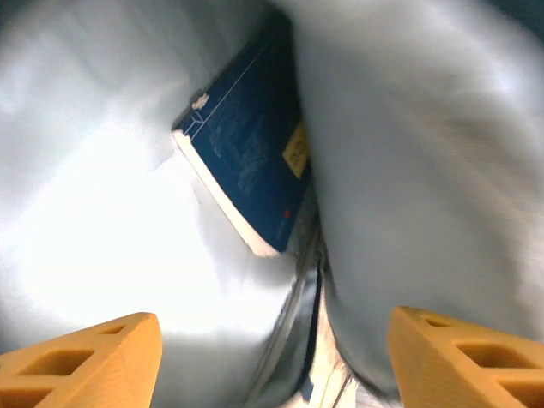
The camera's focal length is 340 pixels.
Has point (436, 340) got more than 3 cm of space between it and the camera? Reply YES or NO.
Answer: YES
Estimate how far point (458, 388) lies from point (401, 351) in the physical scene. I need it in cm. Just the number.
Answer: 2.5
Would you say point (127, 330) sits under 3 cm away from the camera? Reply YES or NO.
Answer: NO
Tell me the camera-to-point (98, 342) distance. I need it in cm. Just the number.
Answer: 7.3
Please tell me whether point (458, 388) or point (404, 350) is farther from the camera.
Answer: point (404, 350)
